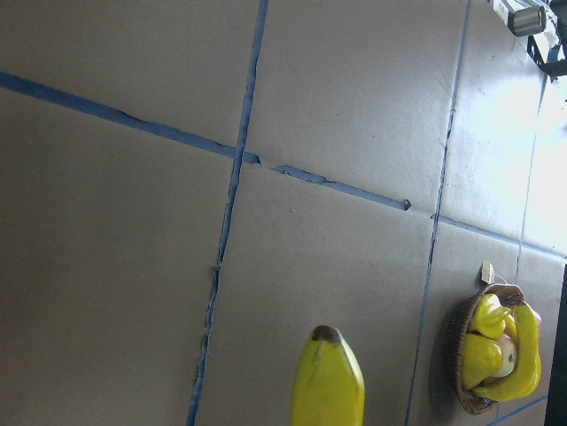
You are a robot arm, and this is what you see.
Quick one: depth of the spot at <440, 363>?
701mm
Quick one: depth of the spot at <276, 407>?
446mm
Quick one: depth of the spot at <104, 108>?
304mm
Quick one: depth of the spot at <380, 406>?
586mm
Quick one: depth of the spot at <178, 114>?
344mm
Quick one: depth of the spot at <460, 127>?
689mm
